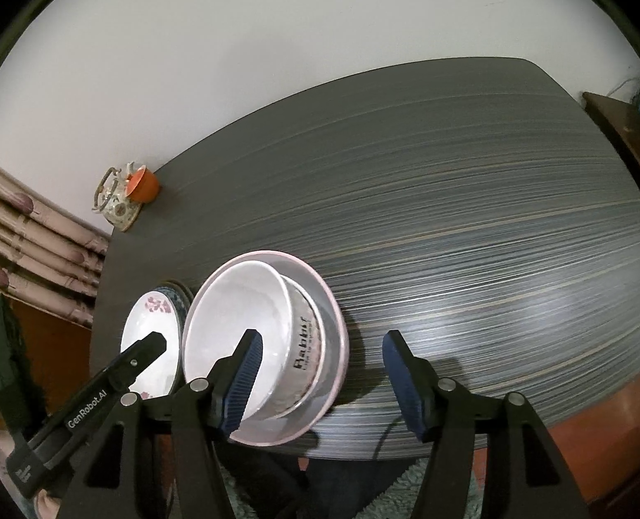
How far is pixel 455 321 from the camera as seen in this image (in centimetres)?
19.1

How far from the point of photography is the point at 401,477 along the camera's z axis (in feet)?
0.507

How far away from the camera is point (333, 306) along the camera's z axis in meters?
0.153

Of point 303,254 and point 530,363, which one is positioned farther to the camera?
point 303,254

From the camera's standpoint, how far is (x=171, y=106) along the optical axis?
392 millimetres

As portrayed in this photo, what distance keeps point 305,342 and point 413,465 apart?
162 millimetres

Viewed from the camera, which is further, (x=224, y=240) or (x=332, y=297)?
(x=224, y=240)

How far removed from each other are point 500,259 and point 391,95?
0.928 ft

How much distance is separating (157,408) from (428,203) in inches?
10.41

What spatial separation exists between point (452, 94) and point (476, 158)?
0.447 feet

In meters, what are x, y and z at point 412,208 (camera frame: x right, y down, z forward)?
(0.093, -0.052, 0.244)

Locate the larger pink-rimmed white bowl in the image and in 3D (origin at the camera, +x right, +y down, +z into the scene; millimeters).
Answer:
[323, 303], at (2, 27, 159)

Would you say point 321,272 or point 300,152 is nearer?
point 321,272

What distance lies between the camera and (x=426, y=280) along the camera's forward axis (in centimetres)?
21.4

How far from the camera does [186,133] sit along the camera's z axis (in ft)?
1.523

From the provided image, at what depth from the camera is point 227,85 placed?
0.377 m

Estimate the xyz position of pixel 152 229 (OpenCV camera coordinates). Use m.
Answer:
(-0.337, -0.063, 0.433)

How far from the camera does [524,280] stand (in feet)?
0.579
